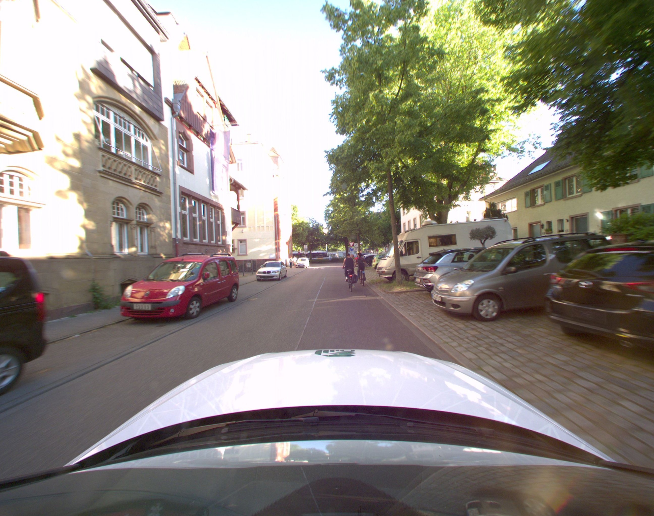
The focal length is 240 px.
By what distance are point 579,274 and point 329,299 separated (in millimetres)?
6802

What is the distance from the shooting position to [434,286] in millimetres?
6335

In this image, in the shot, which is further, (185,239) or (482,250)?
(185,239)

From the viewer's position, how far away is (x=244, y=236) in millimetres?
34953

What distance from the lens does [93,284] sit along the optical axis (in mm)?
7439

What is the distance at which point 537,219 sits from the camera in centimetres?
1956

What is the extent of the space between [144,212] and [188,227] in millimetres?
3014

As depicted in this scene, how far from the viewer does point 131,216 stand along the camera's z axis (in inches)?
376

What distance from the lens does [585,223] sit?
629 inches

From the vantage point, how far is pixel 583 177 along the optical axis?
8919mm

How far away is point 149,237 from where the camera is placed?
34.5 ft

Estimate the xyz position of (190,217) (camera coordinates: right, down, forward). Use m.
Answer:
(-7.81, -2.15, 13.51)

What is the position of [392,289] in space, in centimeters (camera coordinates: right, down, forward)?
(254, 137, 1022)

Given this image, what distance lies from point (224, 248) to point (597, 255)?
18.0 m

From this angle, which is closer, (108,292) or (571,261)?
(571,261)

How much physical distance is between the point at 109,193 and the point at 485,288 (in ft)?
38.9

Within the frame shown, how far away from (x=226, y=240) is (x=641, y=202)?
2445cm

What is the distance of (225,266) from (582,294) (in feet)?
30.4

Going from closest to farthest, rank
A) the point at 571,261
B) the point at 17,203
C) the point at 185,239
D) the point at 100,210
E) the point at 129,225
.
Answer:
the point at 571,261 < the point at 17,203 < the point at 100,210 < the point at 129,225 < the point at 185,239

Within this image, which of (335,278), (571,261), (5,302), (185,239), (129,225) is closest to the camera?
(5,302)

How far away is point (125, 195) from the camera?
9.32 meters

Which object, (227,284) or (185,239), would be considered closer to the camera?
(227,284)

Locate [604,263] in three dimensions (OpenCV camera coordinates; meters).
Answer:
(3.77, 0.10, 3.38)
